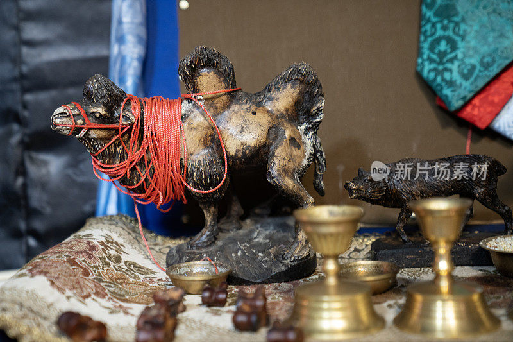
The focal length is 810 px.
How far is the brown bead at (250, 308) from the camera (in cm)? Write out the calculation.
Edges: (251, 287), (251, 332)
Actual span ≈ 3.7 cm
Span in the image = 332 - 287 = 45 px
Depth = focal length * actual span / span in the image = 810 * 3.7 / 45 = 66.6 cm
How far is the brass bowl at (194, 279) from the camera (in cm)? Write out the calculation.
Edges: (166, 274), (229, 269)
Actual span ≈ 5.9 cm
Span in the image = sqrt((229 - 166)^2 + (274 - 269)^2) = 63 px
Depth = focal length * actual span / span in the image = 810 * 5.9 / 63 = 75.9 cm
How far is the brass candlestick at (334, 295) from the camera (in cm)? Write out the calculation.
Edges: (336, 205), (336, 339)
Actual span ≈ 10.9 cm
Span in the image = 339 - 205 = 134 px
Depth = focal length * actual span / span in the image = 810 * 10.9 / 134 = 65.9 cm
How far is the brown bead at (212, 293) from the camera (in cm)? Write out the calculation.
Edges: (201, 294), (227, 294)
Actual span ≈ 2.3 cm
Span in the image = 227 - 201 = 26 px
Depth = focal length * actual span / span in the image = 810 * 2.3 / 26 = 71.7 cm
